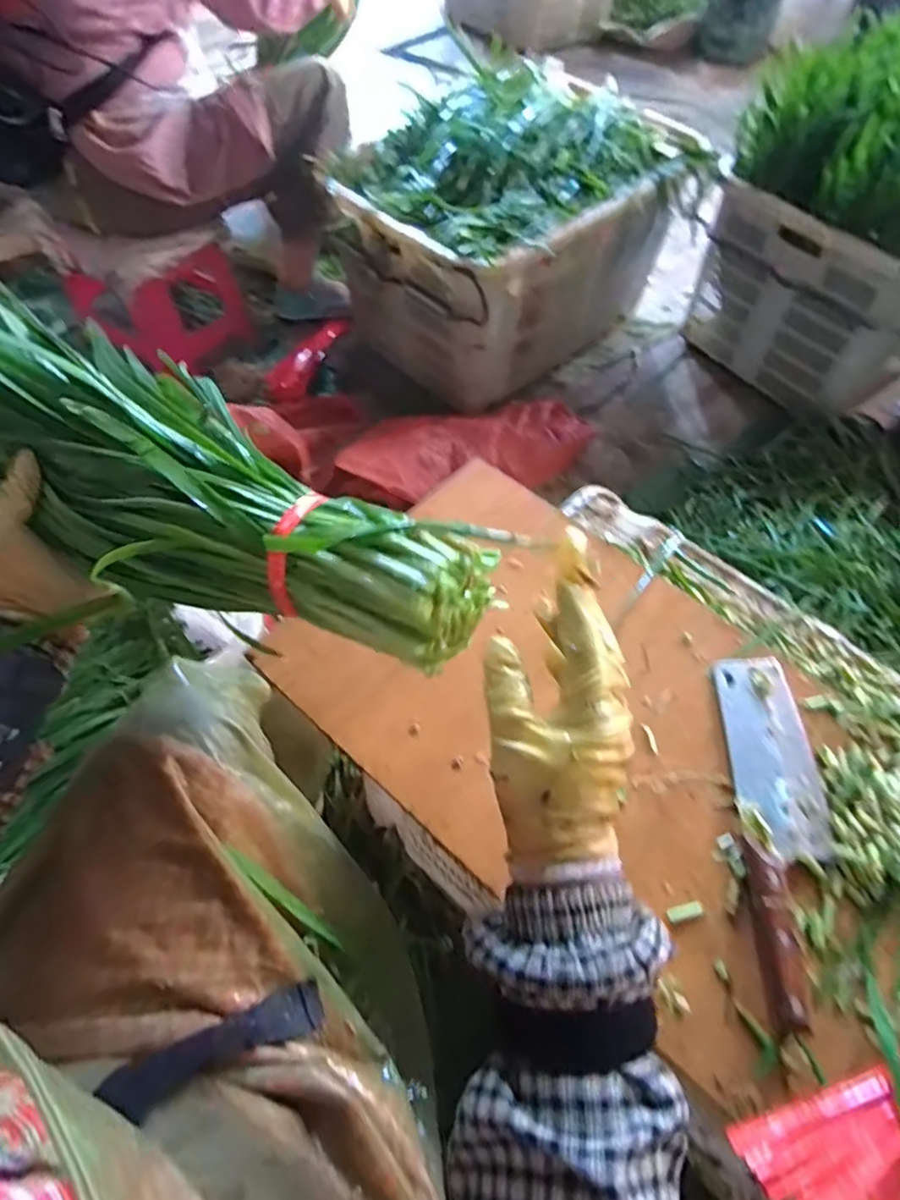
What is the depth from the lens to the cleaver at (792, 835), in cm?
48.8
